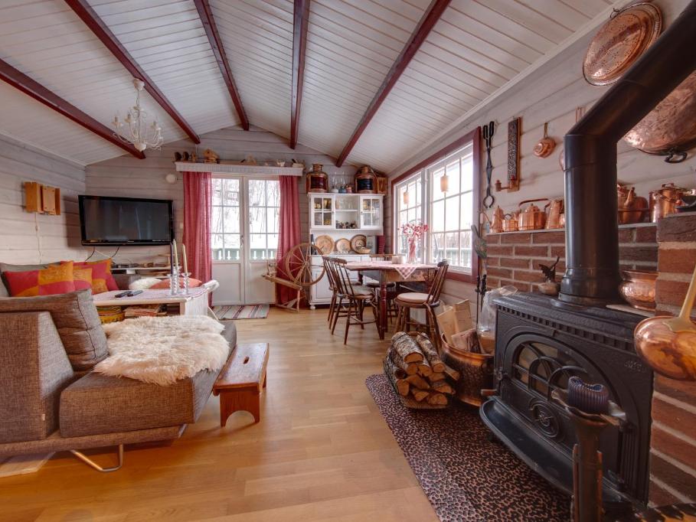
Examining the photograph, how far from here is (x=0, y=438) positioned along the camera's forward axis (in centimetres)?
121

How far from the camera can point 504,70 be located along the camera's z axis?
82.3 inches

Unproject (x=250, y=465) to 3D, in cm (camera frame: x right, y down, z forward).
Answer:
(-48, 99, 139)

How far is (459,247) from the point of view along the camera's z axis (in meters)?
3.05

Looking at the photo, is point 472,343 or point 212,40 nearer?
point 472,343

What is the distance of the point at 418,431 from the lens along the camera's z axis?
65.1 inches

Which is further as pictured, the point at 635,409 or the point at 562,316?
the point at 562,316

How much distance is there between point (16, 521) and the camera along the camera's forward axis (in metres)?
1.08

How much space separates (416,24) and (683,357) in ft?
7.62

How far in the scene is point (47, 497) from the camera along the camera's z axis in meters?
1.19

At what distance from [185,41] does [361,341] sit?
3.54 metres

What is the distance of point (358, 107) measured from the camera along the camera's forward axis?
11.0 feet

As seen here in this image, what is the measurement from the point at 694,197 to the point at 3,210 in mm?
5220

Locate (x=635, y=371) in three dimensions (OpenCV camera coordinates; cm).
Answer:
(91, 35, 94)

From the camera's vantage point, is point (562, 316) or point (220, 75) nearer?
point (562, 316)

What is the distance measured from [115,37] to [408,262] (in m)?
3.58

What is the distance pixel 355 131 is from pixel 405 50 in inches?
65.7

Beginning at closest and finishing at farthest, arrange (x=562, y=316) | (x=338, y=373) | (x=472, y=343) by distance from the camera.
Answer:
(x=562, y=316) → (x=472, y=343) → (x=338, y=373)

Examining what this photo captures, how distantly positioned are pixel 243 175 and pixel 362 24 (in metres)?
3.34

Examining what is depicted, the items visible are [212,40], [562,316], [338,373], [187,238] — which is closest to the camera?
[562,316]

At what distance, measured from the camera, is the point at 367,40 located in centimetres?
230

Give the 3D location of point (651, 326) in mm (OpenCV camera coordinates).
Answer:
(738, 160, 720)

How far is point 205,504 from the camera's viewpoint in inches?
46.3
